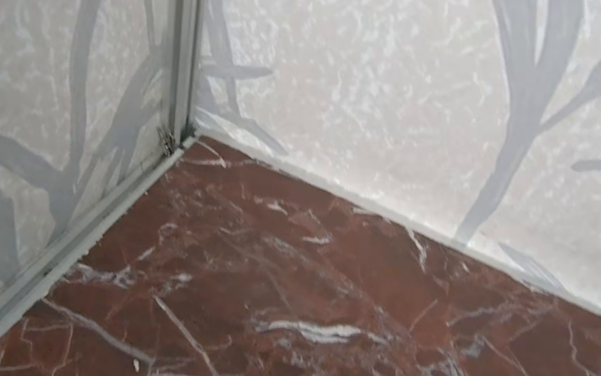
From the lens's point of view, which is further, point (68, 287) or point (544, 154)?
point (544, 154)

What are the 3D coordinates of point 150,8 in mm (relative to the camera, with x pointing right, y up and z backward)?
(-157, 173, -499)

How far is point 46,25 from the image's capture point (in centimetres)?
37.2

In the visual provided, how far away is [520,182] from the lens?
1.739 ft

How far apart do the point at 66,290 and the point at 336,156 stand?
338mm

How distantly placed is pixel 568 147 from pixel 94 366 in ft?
1.614

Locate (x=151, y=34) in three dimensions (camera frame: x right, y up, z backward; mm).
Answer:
(-162, 154, -515)

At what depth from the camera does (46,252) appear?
455mm

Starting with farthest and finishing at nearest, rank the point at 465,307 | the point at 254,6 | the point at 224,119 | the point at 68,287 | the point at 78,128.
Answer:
1. the point at 224,119
2. the point at 254,6
3. the point at 465,307
4. the point at 78,128
5. the point at 68,287

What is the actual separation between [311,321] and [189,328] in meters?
0.111

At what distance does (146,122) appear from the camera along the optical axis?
1.878 feet

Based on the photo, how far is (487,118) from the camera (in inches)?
19.98

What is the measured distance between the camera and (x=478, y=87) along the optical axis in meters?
0.496

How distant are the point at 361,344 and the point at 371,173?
0.741ft

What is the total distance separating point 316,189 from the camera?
0.561 m

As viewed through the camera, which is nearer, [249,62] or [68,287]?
[68,287]

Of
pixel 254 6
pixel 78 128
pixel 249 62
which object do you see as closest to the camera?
pixel 78 128

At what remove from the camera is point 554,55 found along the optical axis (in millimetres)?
459

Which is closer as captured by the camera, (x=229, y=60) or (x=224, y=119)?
(x=229, y=60)

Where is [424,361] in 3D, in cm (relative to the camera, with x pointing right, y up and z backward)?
(11.5, -15.1, -42.1)

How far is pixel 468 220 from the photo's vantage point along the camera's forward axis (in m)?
0.572

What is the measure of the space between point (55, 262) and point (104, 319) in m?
0.118

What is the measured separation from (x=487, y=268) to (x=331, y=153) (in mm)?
225
